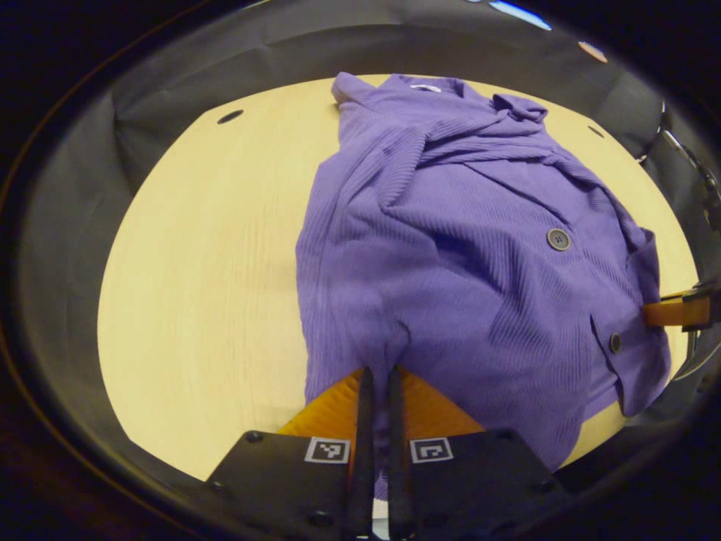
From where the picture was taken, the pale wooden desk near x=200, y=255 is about 0.195 m away.
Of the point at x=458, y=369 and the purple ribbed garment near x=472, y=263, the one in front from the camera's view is the point at x=458, y=369.
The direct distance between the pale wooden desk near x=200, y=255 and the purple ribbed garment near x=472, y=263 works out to 0.236 m.
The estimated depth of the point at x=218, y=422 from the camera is 0.129 m.
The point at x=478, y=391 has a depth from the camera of 0.122 m.
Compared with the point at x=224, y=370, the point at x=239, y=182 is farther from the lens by 0.084 m.
